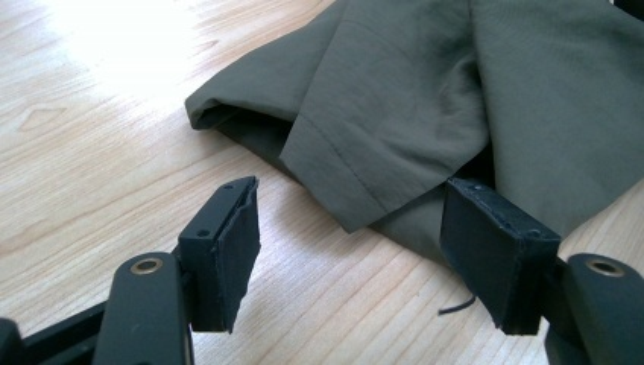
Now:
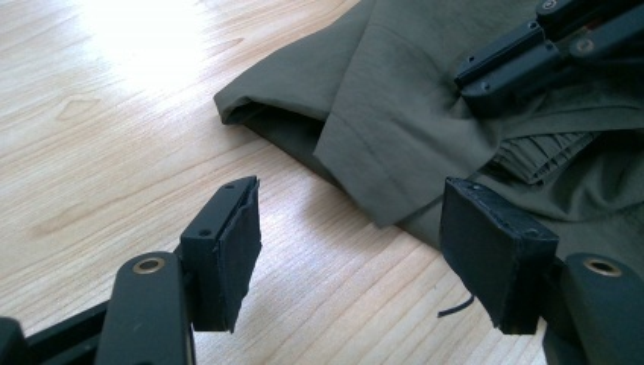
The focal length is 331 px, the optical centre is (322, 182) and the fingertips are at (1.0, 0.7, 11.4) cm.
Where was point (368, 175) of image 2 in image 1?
[335, 179]
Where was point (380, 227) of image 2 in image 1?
[350, 233]
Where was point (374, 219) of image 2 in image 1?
[342, 225]
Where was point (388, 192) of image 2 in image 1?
[357, 196]
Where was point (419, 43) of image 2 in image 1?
[394, 37]
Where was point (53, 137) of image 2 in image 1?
[15, 150]
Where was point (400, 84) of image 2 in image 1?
[371, 84]
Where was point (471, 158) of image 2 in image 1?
[446, 162]
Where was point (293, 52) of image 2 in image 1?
[267, 52]
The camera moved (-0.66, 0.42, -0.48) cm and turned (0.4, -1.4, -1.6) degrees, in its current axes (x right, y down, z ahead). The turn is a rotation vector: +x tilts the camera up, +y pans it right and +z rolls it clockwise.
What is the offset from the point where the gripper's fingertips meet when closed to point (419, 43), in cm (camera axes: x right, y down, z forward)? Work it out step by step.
Same point in image 1: (394, 37)
Lens distortion: small, but there's too little parallax to triangulate reliably
Depth ≈ 16.2 cm
Right of the camera = (x - centre x) · depth / focal length = (419 - 322) · 16.2 / 331 = 4.7 cm
Down from the camera = (y - centre y) · depth / focal length = (43 - 182) · 16.2 / 331 = -6.8 cm
Offset = (right, down, depth) - fingertips = (4.7, -6.8, 16.2) - (1.0, 0.7, 11.4) = (3.7, -7.5, 4.8) cm
Between the fingers? no
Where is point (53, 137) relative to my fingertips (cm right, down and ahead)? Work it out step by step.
Same point in image 1: (15, 150)
Lens distortion: small
Without the rotation = (15, 150) rotated by (-0.4, 1.4, 1.6) degrees = (31, 145)
Disparity in x = 31 - 53 = -22 px
Pixels from centre = 31 - 322 = -291 px
Depth = (focal length · move right - pixels from centre · move ahead) / disparity = (331 · (-0.66) - (-291) · (-0.48)) / (-22) = (-218.46 - 139.68) / (-22) = -358.14 / (-22) = 16.3 cm
Right of the camera ≈ -13.4 cm
Down from the camera ≈ -2.3 cm
Offset = (right, down, depth) - fingertips = (-13.4, -2.3, 16.3) - (1.0, 0.7, 11.4) = (-14.4, -3.0, 4.9) cm
Between the fingers? no
